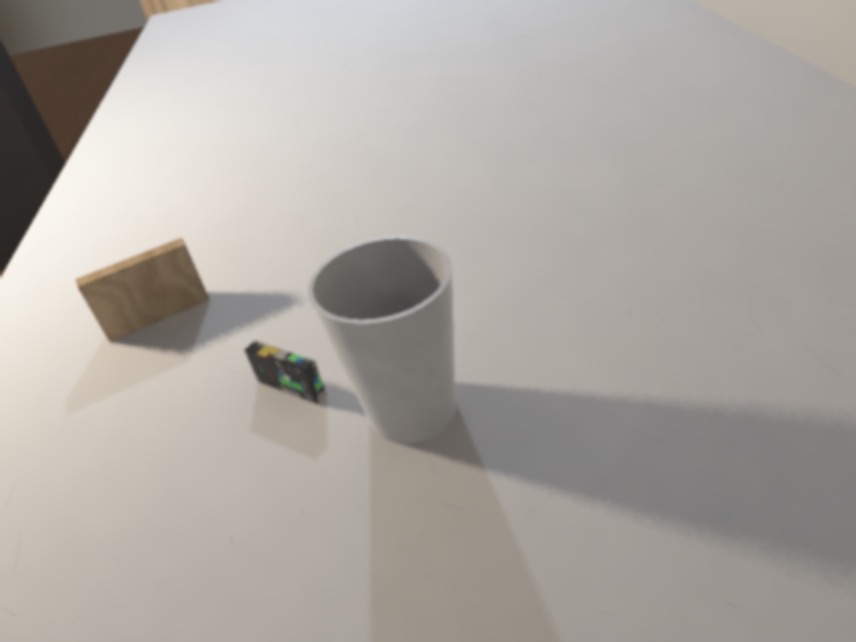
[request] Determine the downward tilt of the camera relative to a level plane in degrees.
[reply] roughly 38°
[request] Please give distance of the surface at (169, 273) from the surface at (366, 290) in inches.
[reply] roughly 8.9 inches
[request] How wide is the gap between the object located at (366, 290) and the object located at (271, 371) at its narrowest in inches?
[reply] roughly 1.3 inches
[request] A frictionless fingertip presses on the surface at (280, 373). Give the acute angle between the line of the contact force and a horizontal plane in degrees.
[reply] roughly 0°
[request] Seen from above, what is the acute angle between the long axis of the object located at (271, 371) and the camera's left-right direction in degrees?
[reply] roughly 32°
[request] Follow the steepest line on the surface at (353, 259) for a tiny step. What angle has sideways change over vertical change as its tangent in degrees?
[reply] roughly 7°
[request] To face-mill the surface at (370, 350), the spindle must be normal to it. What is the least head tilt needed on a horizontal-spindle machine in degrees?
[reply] roughly 7°
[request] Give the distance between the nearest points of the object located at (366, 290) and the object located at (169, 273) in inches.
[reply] roughly 8.2 inches
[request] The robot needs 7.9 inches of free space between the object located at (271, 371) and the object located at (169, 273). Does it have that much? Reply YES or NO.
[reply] NO
